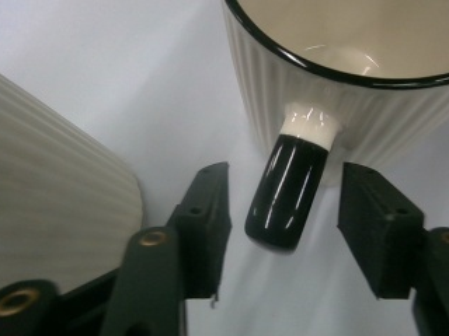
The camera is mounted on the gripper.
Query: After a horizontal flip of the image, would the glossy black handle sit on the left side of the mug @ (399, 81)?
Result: no
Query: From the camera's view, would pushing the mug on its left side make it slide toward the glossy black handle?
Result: no
